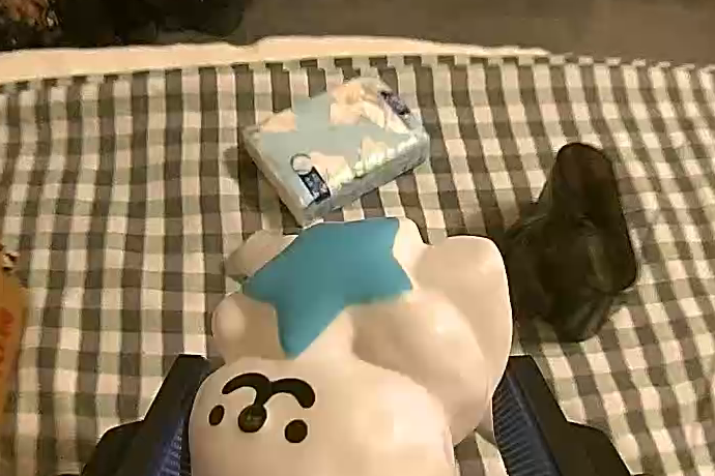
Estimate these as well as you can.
**Using a camera frame where z increases straight out from the lens, is the z value of the white plush toy @ (346, 411) larger than that of the blue tissue pack @ (335, 145)?**
no

**Scanning upward from the bottom edge of the image, which of the white plush toy @ (346, 411) or the blue tissue pack @ (335, 145) do you hit last?**
the blue tissue pack

**If the photo were rotated 90 degrees clockwise, which would be further right: the blue tissue pack @ (335, 145) or the white plush toy @ (346, 411)?**
the blue tissue pack

**If a robot cleared objects in order of distance from the camera, nearest first, would the blue tissue pack @ (335, 145) be cleared before the white plush toy @ (346, 411)?**
no

